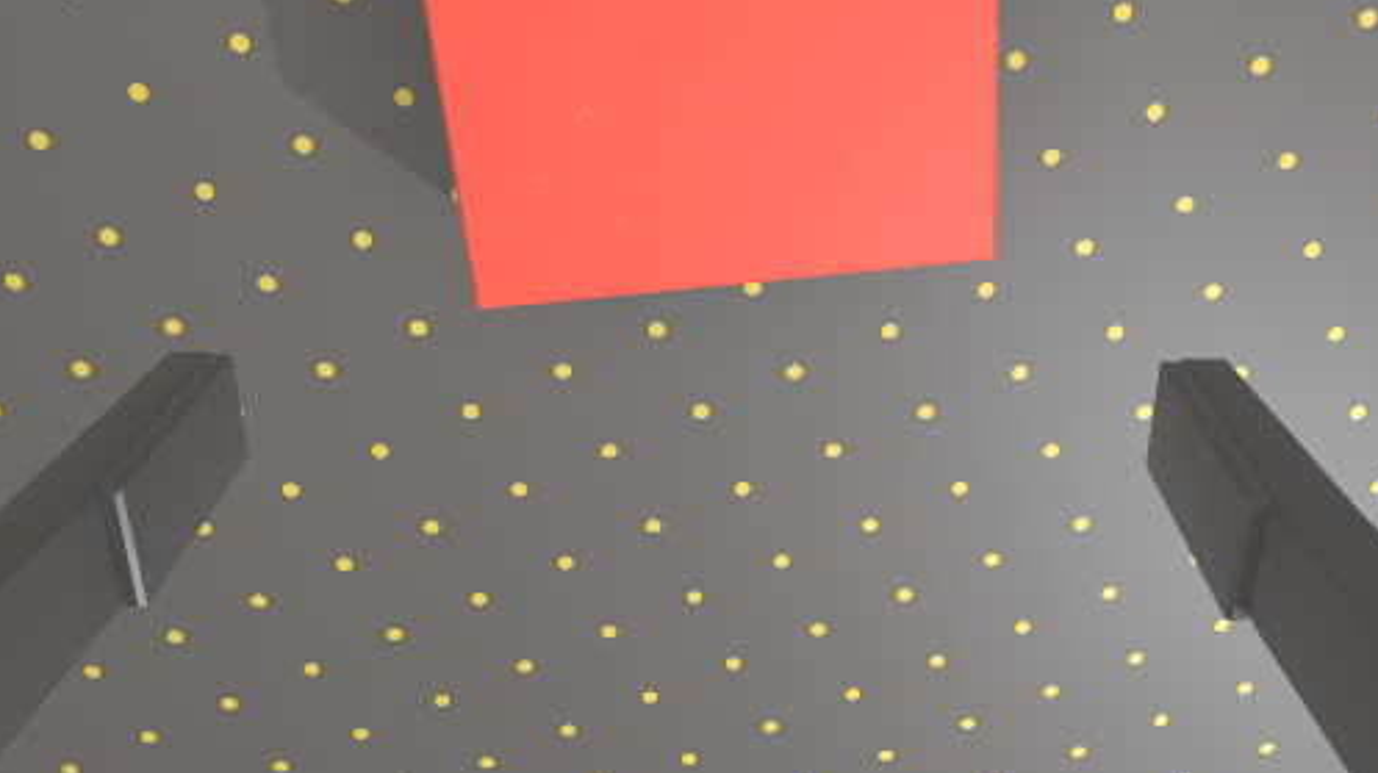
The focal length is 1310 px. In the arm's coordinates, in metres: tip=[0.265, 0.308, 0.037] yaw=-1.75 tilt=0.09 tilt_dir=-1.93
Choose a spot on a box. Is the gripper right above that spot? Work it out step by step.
Box: at (713, 31)
Spot straight below the gripper: (667, 104)
Gap right in the image ≈ 0.008 m
Gap up in the image ≈ 0.013 m
Image right, in the arm's axes = (cos(yaw), sin(yaw)) = (cos(-1.75), sin(-1.75)) = (-0.178, -0.984)
Image up, in the arm's axes = (-sin(yaw), cos(yaw)) = (0.984, -0.178)
Move = gap right × image right + gap up × image up = 0.008 × (-0.178, -0.984) + 0.013 × (0.984, -0.178) = (0.011, -0.010) m
New position = tip + move = (0.265, 0.308) + (0.011, -0.010) = (0.276, 0.298) m
Distance to move = √(0.011² + (-0.010)²) = 0.015 m
Lined up (within 0.02 m)? 0.015 < 0.02, so yes
